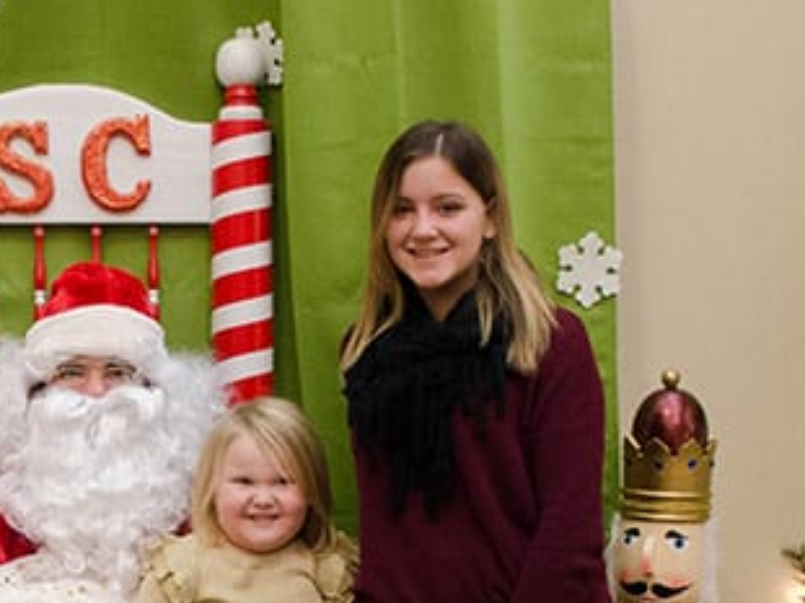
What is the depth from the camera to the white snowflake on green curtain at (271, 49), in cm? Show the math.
Edge pixels: (243, 26), (280, 86)
Actual size across the view ~ 14.1 cm
Size in the image = sqrt((280 - 243)**2 + (86 - 26)**2) = 70 px
Focal length ~ 1640 px
Distance = focal length * actual size / size in the image = 1640 * 14.1 / 70 = 330.3 cm
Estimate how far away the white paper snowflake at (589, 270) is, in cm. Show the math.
Edge pixels: (590, 230), (590, 310)
Actual size across the view ~ 15.2 cm
Size in the image = 310 - 230 = 80 px
Distance = focal length * actual size / size in the image = 1640 * 15.2 / 80 = 311.6 cm
